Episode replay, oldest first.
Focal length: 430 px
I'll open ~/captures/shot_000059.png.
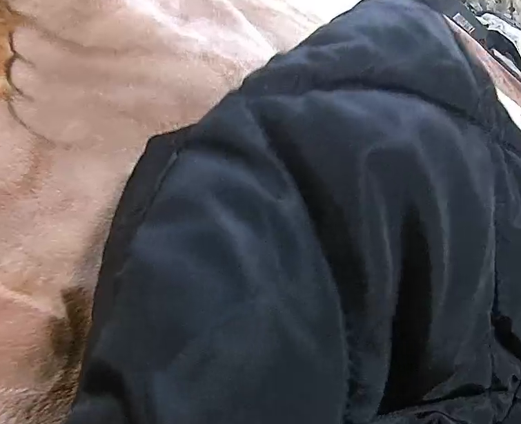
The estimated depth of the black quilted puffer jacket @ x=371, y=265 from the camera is nine centimetres.
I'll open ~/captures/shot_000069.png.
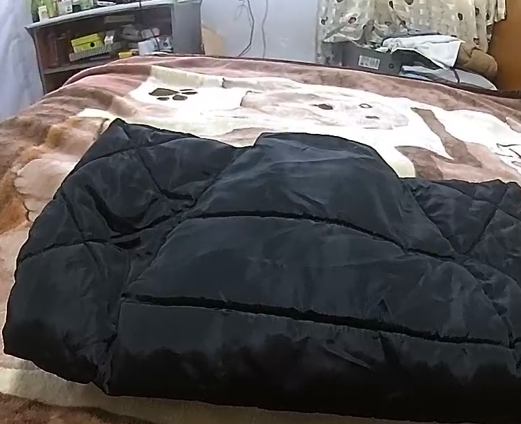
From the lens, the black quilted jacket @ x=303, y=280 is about twenty-nine centimetres away.
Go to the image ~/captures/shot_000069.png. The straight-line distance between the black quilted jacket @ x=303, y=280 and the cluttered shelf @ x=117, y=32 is one hundred ninety-eight centimetres.
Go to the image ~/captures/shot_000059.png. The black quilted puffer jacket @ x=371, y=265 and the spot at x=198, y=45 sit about twenty-three centimetres from each other.
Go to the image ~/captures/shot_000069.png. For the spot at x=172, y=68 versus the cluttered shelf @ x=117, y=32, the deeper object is the cluttered shelf @ x=117, y=32.
